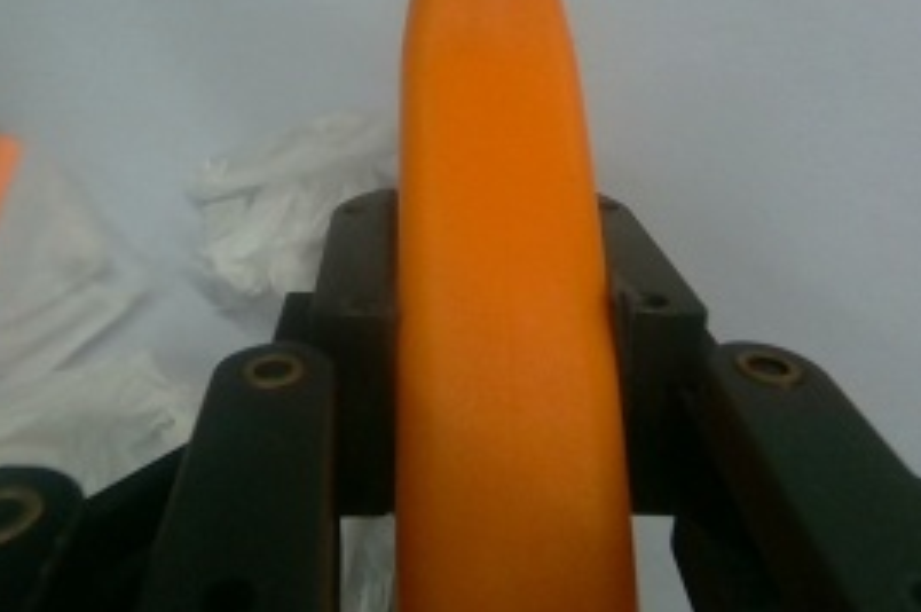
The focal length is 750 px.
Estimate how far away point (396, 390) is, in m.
0.08
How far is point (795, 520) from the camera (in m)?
0.05
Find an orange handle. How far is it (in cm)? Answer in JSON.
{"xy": [513, 459], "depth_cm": 7.1}
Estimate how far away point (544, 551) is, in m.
0.07
